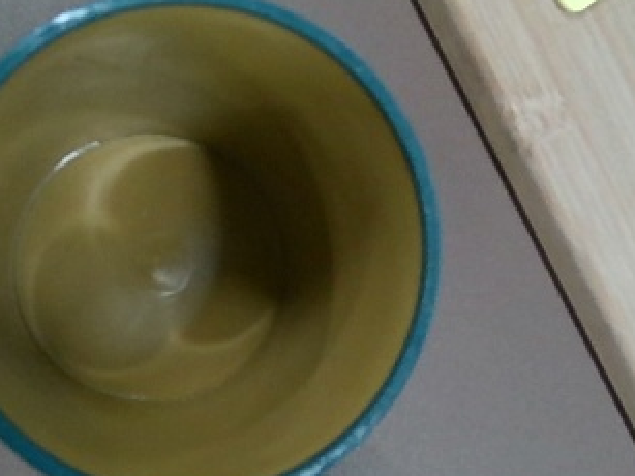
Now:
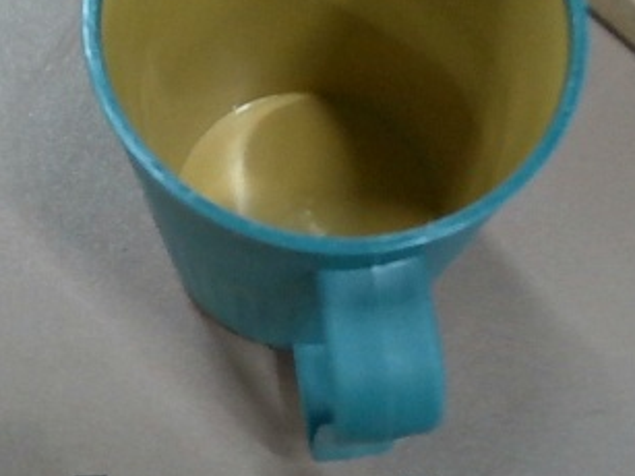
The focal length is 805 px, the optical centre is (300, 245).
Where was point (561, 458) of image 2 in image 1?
out of view
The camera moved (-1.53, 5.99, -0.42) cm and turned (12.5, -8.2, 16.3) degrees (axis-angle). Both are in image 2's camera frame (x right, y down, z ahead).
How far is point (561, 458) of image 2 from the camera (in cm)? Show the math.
In image 1: out of view, so can't triangulate
Depth by eye: about 20.0 cm
